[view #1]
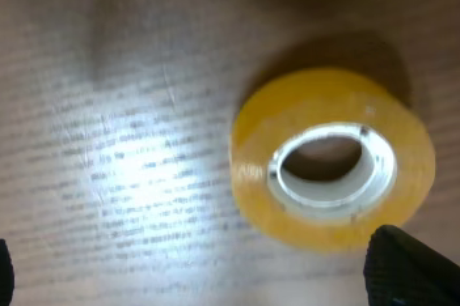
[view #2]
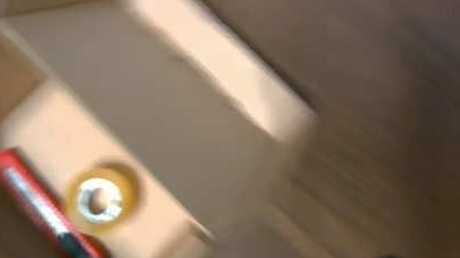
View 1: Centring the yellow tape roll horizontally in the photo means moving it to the left.
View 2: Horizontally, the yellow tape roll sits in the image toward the left.
